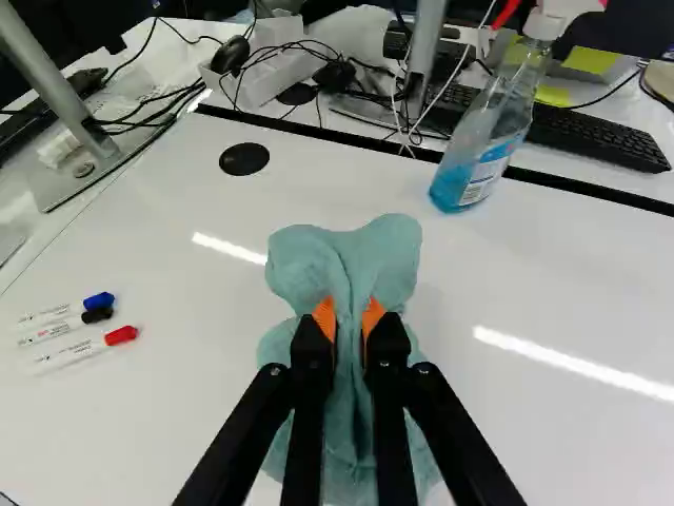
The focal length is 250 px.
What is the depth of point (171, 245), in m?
0.364
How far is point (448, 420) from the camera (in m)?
0.098
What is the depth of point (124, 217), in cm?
38.9
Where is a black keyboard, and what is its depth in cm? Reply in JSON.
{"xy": [560, 129], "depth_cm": 44.9}
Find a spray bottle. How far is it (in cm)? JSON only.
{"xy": [492, 129], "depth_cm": 28.7}
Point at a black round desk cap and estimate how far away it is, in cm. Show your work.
Location: (246, 158)
Endpoints: (219, 159), (269, 159)
Apparent size = 269 - 219 = 50 px
True size ≈ 9.1 cm
Distance from the camera = focal length · true size / apparent size = 250 · 9.1 / 50 = 45.5 cm
